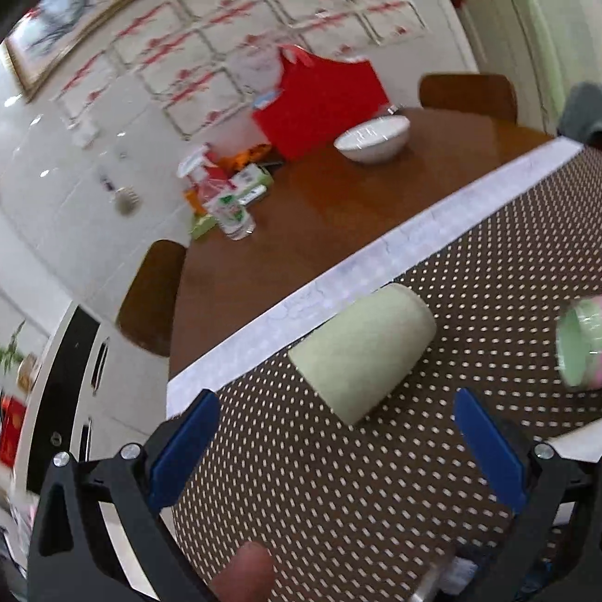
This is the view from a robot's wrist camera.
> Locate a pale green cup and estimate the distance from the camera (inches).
(x=364, y=350), 7.8 inches
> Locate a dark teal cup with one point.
can't see any dark teal cup
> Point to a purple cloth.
no purple cloth in view
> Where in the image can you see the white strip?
(x=426, y=222)
